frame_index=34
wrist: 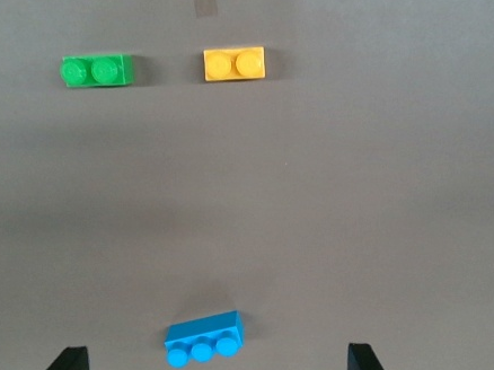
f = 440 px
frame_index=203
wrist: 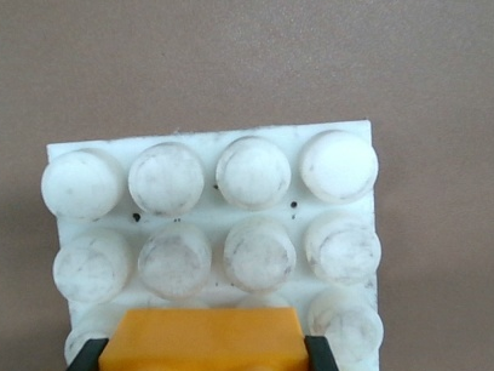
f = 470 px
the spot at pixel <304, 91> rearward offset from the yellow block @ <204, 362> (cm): 4.6
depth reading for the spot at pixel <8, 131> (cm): 18.6
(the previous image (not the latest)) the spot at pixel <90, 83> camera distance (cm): 45.7
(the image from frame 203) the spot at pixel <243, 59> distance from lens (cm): 18.3
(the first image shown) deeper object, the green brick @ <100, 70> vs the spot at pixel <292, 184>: spot at pixel <292, 184>
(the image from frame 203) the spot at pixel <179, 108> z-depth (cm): 18.6
